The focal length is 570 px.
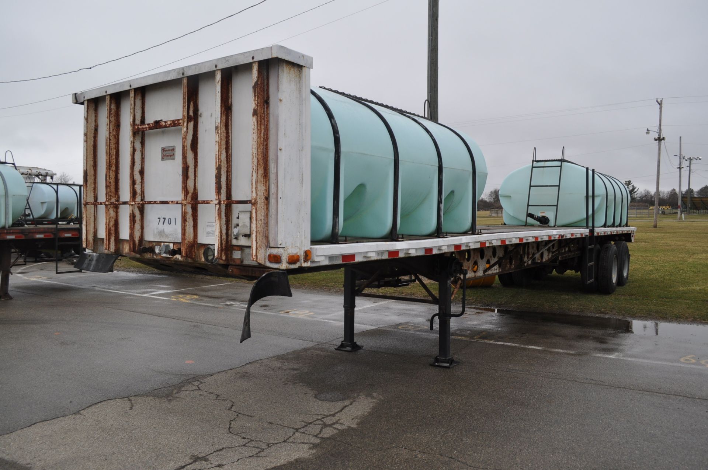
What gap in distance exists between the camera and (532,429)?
15.4 ft

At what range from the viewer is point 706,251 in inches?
877

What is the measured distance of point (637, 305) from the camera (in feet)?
36.3

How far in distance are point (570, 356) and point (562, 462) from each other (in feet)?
11.2

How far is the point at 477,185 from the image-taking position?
7453mm

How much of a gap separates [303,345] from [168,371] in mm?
1969

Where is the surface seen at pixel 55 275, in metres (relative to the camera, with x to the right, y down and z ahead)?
(-8.67, 1.17, 16.42)

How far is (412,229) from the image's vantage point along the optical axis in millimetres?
6539

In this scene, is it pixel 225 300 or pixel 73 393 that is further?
pixel 225 300

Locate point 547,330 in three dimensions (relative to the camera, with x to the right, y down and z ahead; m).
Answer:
(3.08, 1.51, 9.02)

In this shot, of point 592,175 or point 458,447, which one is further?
point 592,175

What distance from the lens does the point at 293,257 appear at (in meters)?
4.23

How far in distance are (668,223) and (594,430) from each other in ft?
195

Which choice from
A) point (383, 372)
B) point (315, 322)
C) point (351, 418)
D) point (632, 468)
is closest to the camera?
point (632, 468)

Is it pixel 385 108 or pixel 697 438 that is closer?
pixel 697 438

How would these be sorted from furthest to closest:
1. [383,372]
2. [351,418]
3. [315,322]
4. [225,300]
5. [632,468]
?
1. [225,300]
2. [315,322]
3. [383,372]
4. [351,418]
5. [632,468]

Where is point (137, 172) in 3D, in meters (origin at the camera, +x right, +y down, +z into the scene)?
(-2.02, -0.58, 5.28)

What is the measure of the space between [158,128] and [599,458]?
177 inches

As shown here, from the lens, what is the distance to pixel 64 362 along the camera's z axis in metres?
6.67

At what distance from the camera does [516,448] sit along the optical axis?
431cm

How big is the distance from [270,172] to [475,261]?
3968 mm

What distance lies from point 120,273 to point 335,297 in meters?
8.18

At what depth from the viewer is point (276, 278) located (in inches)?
167
